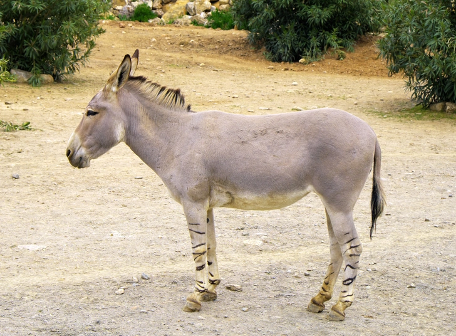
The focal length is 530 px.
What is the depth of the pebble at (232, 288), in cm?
513.3
